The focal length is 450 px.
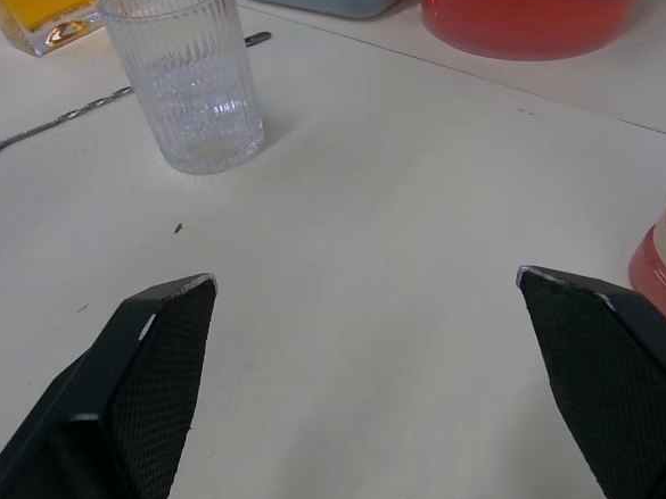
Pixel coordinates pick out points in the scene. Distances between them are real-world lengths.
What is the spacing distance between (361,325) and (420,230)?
63 mm

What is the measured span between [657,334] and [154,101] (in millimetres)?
247

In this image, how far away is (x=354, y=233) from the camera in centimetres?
22.8

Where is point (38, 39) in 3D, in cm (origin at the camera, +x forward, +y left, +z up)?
(39.4, 26.4, 18.8)

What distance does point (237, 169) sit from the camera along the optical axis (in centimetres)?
27.3

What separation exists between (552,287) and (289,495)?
11.2 cm

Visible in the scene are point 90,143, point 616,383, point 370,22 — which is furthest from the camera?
point 370,22

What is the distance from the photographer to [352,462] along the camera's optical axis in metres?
0.155

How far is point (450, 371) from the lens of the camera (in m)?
0.174

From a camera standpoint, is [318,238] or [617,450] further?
[318,238]

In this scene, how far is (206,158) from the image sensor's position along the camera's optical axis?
0.265 m

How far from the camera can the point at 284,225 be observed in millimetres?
237

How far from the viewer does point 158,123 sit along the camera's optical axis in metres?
0.254

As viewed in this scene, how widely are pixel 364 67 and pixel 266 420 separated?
27.5 cm

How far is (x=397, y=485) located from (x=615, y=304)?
10.7 centimetres

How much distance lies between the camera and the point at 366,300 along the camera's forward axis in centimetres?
20.0

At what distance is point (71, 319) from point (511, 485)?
19.4 cm

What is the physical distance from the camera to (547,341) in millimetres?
93

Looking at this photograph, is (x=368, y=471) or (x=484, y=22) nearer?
(x=368, y=471)

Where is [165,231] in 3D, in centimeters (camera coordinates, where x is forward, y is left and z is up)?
(24.1, 9.1, 1.0)

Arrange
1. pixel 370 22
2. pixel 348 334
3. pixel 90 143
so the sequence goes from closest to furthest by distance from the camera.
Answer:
pixel 348 334 < pixel 90 143 < pixel 370 22

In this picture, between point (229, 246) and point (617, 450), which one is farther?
point (229, 246)

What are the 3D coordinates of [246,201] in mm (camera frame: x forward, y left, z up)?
(253, 49, 27)
